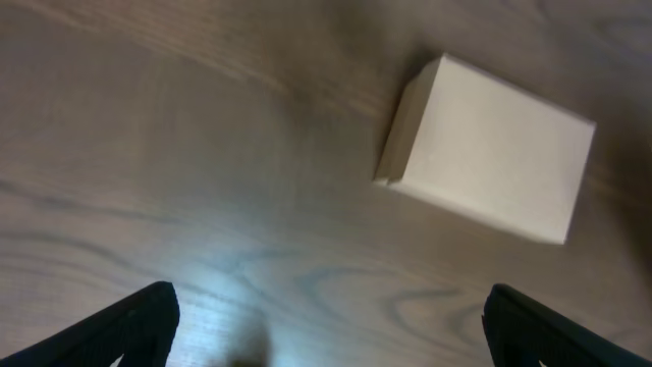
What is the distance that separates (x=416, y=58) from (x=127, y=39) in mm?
350

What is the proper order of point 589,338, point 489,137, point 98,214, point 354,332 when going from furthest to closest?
point 354,332
point 98,214
point 489,137
point 589,338

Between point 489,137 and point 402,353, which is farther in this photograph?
point 402,353

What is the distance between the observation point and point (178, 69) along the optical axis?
1.258ft

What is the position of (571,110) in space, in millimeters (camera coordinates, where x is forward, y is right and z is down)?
(475, 352, -106)

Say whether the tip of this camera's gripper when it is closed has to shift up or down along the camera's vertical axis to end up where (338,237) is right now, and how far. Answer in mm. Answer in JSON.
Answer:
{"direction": "down", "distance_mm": 32}

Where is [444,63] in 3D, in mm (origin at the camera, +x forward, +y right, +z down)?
(330, 116, -120)

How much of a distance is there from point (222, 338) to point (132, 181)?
0.208 m

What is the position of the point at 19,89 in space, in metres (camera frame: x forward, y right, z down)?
(0.355, -0.334, -0.102)

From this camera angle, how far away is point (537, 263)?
0.460 metres

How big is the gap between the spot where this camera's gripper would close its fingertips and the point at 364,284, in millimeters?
338

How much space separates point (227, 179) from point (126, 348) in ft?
1.072

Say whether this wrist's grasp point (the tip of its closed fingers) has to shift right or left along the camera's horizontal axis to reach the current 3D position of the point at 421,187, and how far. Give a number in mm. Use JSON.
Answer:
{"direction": "right", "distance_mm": 91}

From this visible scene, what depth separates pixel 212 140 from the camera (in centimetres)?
38.8

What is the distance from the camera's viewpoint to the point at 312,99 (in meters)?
0.410

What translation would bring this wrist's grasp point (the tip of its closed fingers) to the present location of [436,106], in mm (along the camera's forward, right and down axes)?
(231, 108, -110)

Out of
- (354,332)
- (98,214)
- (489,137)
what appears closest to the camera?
(489,137)

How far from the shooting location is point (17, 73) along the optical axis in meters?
0.355

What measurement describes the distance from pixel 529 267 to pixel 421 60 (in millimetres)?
322

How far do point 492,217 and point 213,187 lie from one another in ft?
1.015

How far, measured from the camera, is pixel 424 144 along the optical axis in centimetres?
32.4

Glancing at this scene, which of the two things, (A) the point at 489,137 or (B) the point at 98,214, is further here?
(B) the point at 98,214

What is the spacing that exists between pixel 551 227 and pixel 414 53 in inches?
10.45

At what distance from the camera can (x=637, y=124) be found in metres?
0.495

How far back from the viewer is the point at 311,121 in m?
0.409

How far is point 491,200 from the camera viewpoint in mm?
335

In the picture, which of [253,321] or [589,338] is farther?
[253,321]
